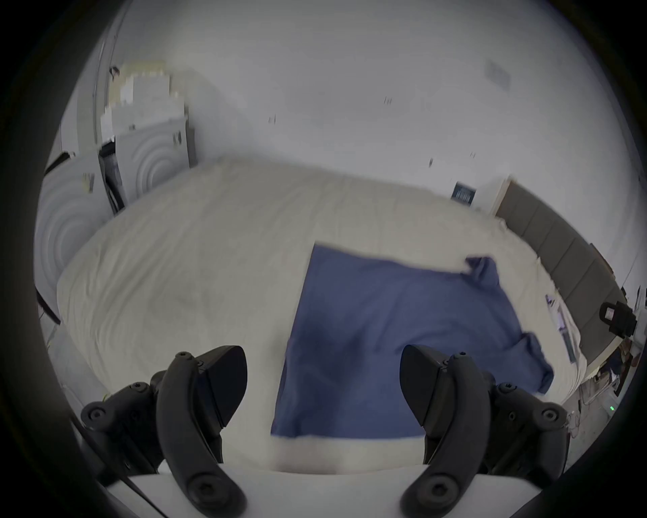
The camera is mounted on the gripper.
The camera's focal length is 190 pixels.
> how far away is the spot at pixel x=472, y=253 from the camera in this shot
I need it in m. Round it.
I'd estimate 0.54 meters.
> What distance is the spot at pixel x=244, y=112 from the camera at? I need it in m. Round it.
Roughly 0.88 meters.
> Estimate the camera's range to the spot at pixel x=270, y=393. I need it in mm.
Depth: 211 millimeters.
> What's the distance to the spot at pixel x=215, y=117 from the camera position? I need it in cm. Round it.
Looks like 90 centimeters.
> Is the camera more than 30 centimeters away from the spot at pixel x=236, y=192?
Yes
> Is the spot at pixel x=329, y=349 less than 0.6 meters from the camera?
Yes
